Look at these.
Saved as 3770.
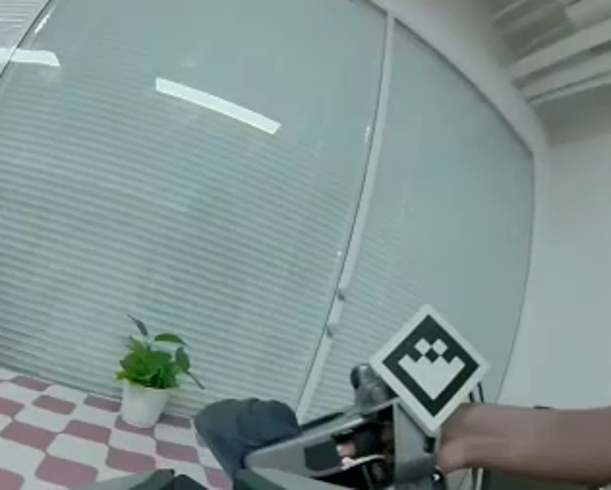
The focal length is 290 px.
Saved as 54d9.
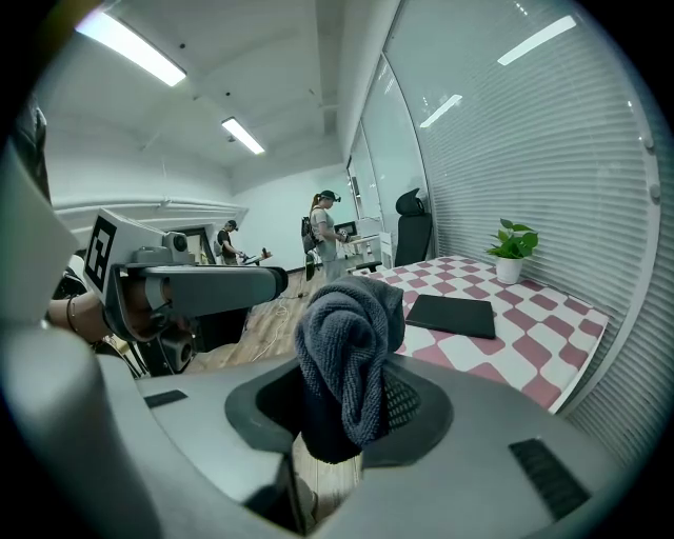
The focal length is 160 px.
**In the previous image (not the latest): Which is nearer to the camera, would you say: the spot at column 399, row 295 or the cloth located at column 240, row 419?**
The cloth located at column 240, row 419

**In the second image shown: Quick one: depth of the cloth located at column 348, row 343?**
3.0 inches

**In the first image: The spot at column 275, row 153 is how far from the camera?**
33.2 inches

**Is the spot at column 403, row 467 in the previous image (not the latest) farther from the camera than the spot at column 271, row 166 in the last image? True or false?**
False

